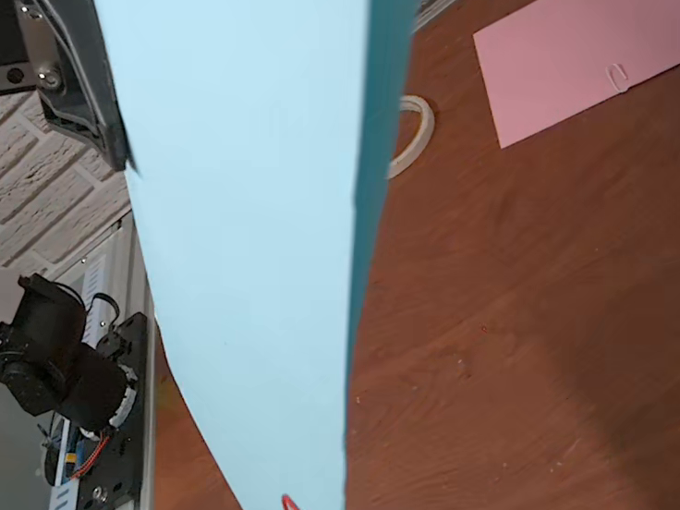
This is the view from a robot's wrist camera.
### Is the spot at (36, 372) more distant from the camera than 300mm? Reply YES or NO.
YES

### From the camera, how far is the spot at (161, 447)? Tell me briefly.
Maybe 512mm.

### I'd like the distance from the camera to the spot at (380, 186). Answer in a sentence.
It's roughly 62mm from the lens.

### Estimate the extra distance from the camera to the spot at (152, 484) compared with the spot at (555, 345). Tell me briefly.
114mm, approximately.

